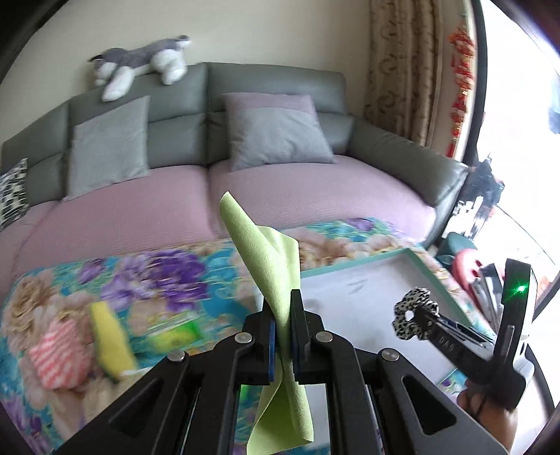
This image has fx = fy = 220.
Operator: Estimate the distance between the camera and the point at (x=130, y=212).
a. 269 mm
b. 463 mm
Robot: b
Operator: Report the depth difference of the grey-and-pink sofa @ (x=314, y=188) with respect to the green cloth @ (x=268, y=259).
a. 767 mm
b. 500 mm
Robot: b
Operator: Quick one: depth of the point at (x=292, y=130)?
a. 448 mm
b. 270 mm
c. 742 mm
Robot: c
Operator: Looking at this photo, what's the depth of the point at (x=245, y=108)?
a. 349 mm
b. 171 mm
c. 715 mm
d. 1464 mm
Robot: c
Operator: Which is nearest the camera out of the point at (x=363, y=326) and the point at (x=433, y=116)?
a. the point at (x=363, y=326)
b. the point at (x=433, y=116)
Robot: a
